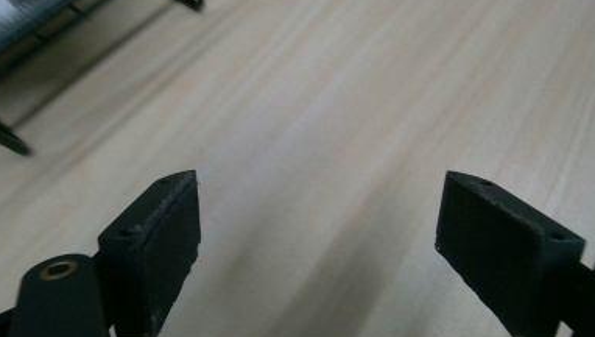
* **d(the surface at 559,120, the surface at 295,228):** 0.13 metres.
* **the surface at 408,78 z distance from camera:** 0.16 metres.
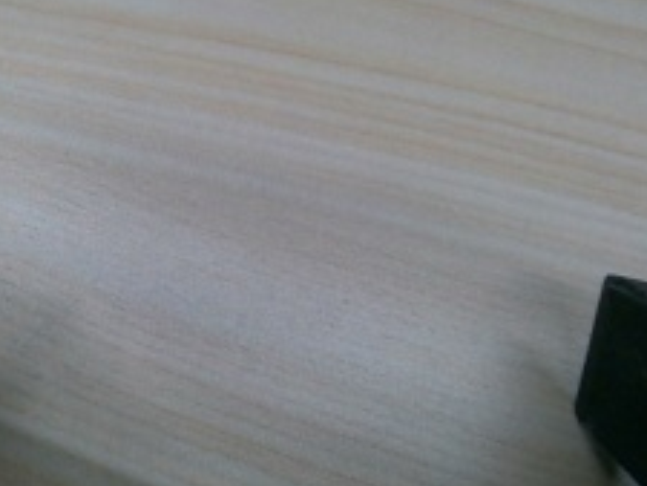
* **d(the surface at 576,1, the surface at 84,435):** 0.14 metres.
* **the surface at 133,145 z distance from camera:** 0.12 metres.
